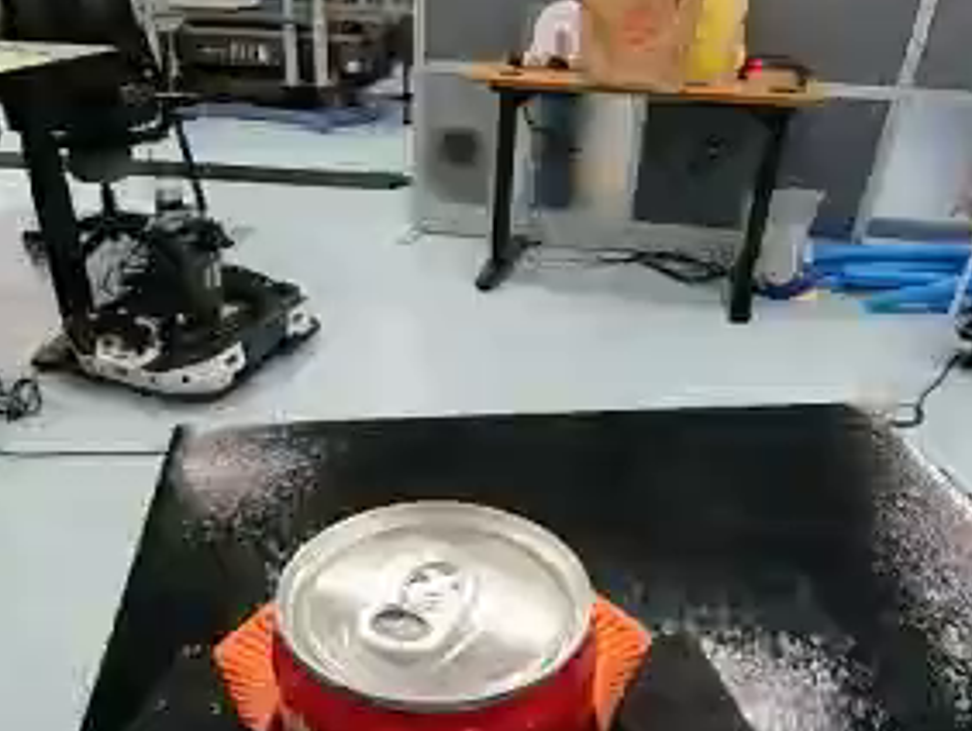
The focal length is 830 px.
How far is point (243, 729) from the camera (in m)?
0.134
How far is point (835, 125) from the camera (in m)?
2.888
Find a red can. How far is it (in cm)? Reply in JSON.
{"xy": [429, 618], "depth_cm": 13.4}
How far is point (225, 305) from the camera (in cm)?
237.2
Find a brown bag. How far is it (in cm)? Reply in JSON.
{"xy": [635, 5], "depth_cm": 223.8}
